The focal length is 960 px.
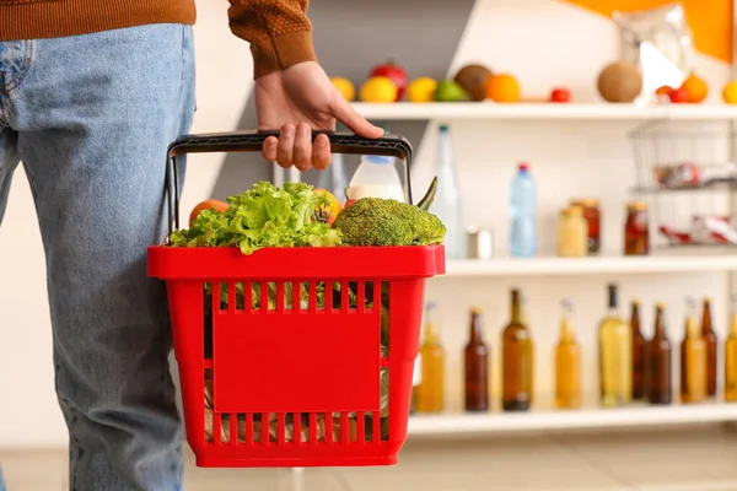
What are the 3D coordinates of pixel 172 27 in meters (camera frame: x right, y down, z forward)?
(-0.21, -0.23, 1.03)

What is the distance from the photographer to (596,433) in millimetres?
3035

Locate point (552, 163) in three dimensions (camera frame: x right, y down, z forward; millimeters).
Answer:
(581, -259, 3039)

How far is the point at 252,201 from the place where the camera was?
95 cm

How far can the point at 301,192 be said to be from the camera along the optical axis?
989mm

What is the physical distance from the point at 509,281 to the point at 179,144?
7.01 ft

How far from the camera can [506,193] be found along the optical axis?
303cm

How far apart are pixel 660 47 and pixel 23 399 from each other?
218 centimetres

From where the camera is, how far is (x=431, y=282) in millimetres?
2959

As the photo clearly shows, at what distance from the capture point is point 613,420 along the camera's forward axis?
8.93ft

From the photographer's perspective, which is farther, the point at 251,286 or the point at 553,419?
the point at 553,419

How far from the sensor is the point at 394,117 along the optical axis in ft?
8.77

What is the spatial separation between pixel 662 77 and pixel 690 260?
56 cm

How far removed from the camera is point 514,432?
9.97 ft

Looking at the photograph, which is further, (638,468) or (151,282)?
(638,468)

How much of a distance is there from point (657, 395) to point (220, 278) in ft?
7.11

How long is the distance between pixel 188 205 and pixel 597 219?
1.23m

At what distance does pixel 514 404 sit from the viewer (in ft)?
9.04

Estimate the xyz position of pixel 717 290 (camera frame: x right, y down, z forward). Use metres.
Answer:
(1.14, 0.15, 3.14)

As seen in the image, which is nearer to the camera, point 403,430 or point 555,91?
point 403,430

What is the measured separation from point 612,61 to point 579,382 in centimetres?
99
